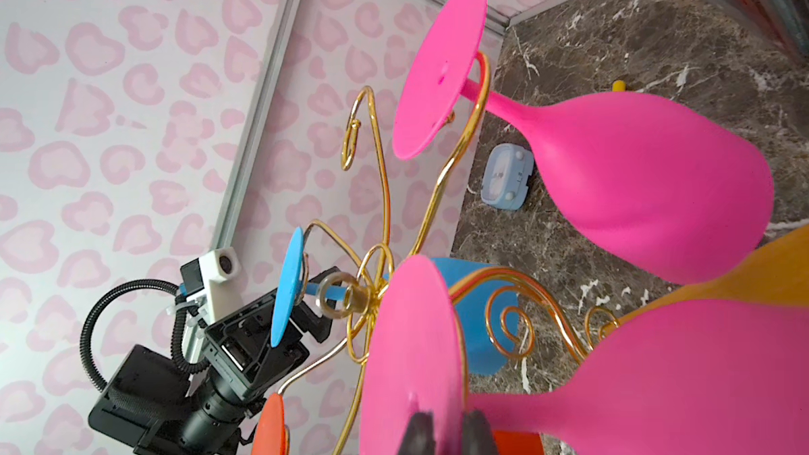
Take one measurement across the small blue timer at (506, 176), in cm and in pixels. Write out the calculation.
True size ≈ 9.0 cm
Edges: (499, 207), (515, 144)
Size in the image = √((515 − 499)² + (207 − 144)²) = 65 px
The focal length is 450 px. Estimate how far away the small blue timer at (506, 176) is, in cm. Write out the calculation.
Distance from the camera = focal length × true size / size in the image = 450 × 9.0 / 65 = 62.3 cm
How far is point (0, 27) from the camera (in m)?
0.63
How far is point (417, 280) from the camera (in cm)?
11.7
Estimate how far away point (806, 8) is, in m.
0.32
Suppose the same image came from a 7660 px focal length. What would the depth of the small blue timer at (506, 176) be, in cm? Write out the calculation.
Distance from the camera = focal length × true size / size in the image = 7660 × 9.0 / 65 = 1060.6 cm
